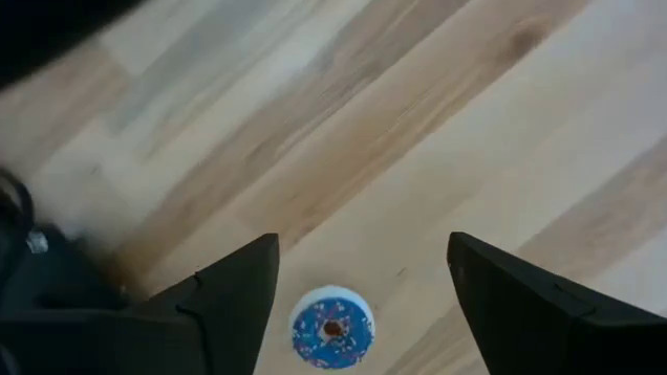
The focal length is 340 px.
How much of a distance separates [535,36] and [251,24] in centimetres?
17.8

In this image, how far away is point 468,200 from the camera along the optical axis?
0.729ft

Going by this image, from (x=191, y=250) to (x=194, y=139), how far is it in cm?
6.9

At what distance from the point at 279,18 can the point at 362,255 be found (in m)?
0.15

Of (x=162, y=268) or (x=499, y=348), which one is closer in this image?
(x=499, y=348)

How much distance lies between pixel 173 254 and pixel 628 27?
0.33m

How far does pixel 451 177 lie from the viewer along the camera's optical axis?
0.22 metres

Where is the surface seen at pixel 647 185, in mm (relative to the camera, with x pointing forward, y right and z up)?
(231, 217, 1)

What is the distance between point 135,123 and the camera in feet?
0.66

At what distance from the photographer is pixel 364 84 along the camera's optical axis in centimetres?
21.0

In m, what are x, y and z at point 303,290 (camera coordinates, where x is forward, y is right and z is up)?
(0.219, -0.019, -0.067)

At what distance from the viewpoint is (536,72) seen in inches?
8.56

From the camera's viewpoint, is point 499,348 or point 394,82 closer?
point 499,348

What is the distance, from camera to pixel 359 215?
218mm

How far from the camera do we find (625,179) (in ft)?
0.75

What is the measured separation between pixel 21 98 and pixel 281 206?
16.2 centimetres

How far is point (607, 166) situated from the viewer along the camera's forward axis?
22.7cm

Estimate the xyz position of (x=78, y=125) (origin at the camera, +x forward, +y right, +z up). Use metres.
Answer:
(0.200, -0.151, 0.037)

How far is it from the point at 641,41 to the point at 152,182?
325 mm

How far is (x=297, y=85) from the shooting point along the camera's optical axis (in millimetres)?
207
